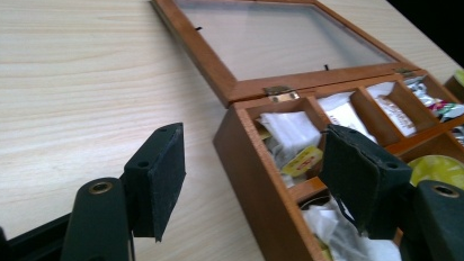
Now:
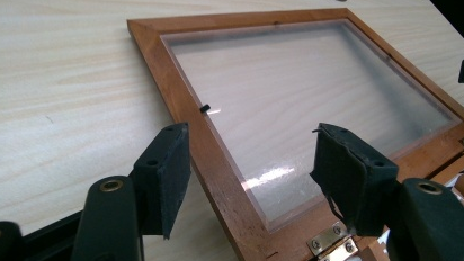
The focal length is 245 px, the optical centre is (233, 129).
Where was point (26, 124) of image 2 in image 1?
[78, 36]
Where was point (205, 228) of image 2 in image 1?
[197, 108]
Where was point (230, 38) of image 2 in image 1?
[220, 8]
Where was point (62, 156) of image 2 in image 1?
[101, 55]
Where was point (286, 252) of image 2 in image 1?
[248, 89]
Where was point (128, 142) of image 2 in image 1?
[145, 54]
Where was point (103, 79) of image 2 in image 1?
[128, 19]
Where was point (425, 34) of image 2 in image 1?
[385, 26]
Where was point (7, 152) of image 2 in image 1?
[66, 48]
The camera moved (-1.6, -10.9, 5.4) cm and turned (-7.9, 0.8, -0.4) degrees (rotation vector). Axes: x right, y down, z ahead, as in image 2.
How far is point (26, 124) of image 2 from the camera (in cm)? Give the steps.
In image 1: (78, 36)
Lens distortion: small
Corrected for the turn = (78, 36) rotated by (7.9, -0.8, 0.4) degrees = (63, -7)
Shift in y = -7 − 124 = -131 px
Pixels from centre = -7 − 129 = -136 px
Depth = (focal length × move down − pixels from centre × move ahead) ÷ shift = (245 × (-10.9) − (-136) × 5.4) ÷ (-131) = (-2670.5 − (-734.4)) ÷ (-131) = -1936.1 ÷ (-131) = 14.8 cm
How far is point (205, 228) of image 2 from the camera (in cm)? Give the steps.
In image 1: (197, 108)
Lens distortion: small
Corrected for the turn = (197, 108) rotated by (7.9, -0.8, 0.4) degrees = (193, 73)
Shift in y = 73 − 228 = -155 px
Pixels from centre = 73 − 129 = -56 px
Depth = (focal length × move down − pixels from centre × move ahead) ÷ shift = (245 × (-10.9) − (-56) × 5.4) ÷ (-155) = (-2670.5 − (-302.4)) ÷ (-155) = -2368.1 ÷ (-155) = 15.3 cm
